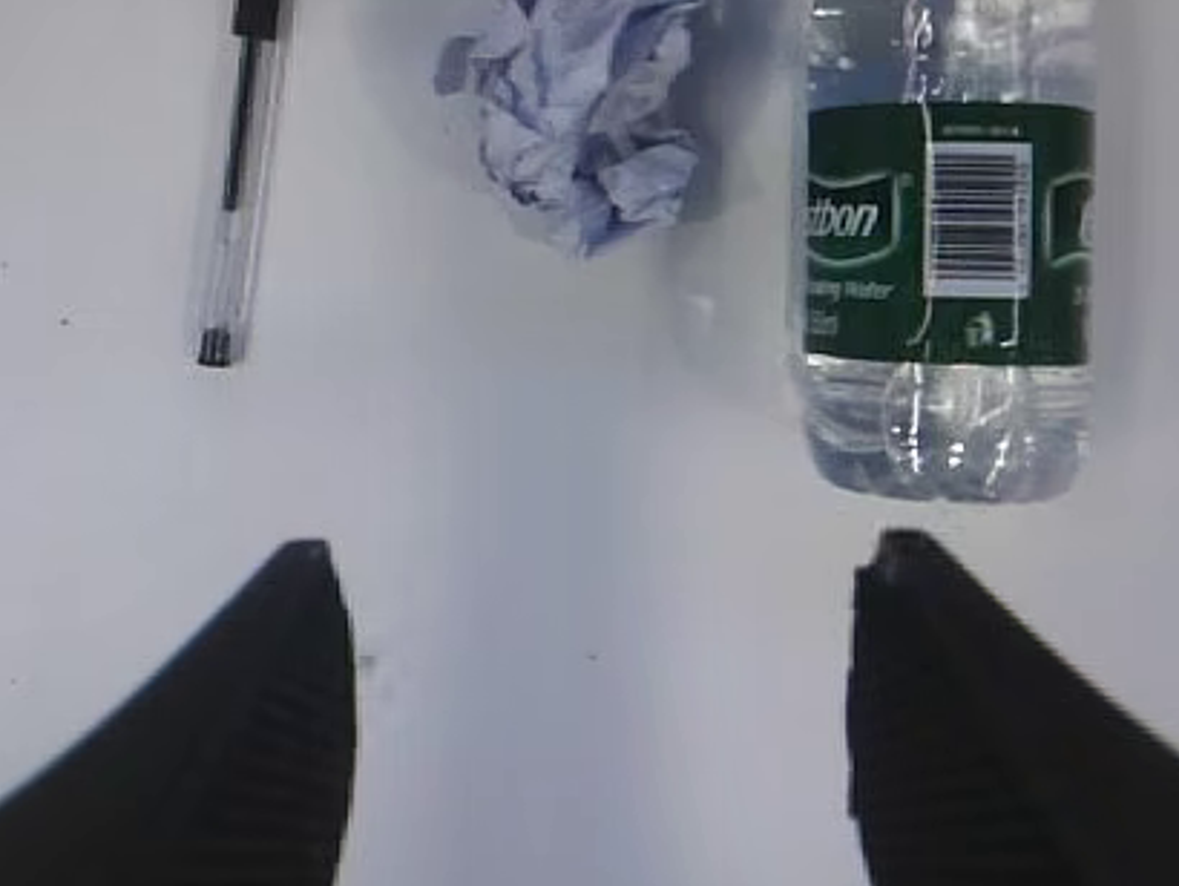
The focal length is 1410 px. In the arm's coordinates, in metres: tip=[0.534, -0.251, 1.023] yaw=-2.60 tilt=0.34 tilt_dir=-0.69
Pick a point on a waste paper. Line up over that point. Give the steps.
Waste paper: pixel (585, 67)
Spot straight below the gripper: (681, 286)
Offset right in the image ≈ -0.018 m
Offset up in the image ≈ 0.051 m
Image right, in the arm's axes = (cos(yaw), sin(yaw)) = (cos(-2.60), sin(-2.60)) = (-0.857, -0.516)
Image up, in the arm's axes = (-sin(yaw), cos(yaw)) = (0.516, -0.857)
Move = offset right · image right + offset up · image up = -0.018 · (-0.857, -0.516) + 0.051 · (0.516, -0.857) = (0.042, -0.034) m
Goal = tip + move = (0.534, -0.251) + (0.042, -0.034) = (0.576, -0.285) m
Distance to move = √(0.042² + (-0.034)²) = 0.054 m
Already lined up (within 0.02 m)? 0.054 ≥ 0.02, so no
